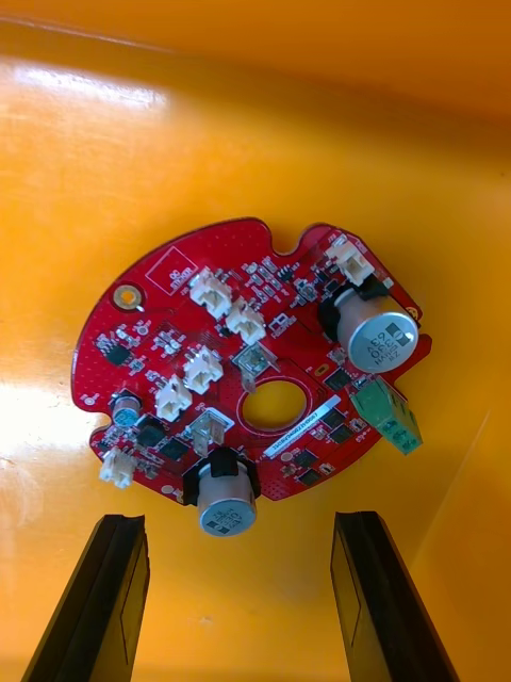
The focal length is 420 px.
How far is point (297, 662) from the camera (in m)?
0.178
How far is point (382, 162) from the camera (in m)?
0.098
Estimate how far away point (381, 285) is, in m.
0.094
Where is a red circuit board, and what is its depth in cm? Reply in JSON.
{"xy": [245, 257], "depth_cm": 9.3}
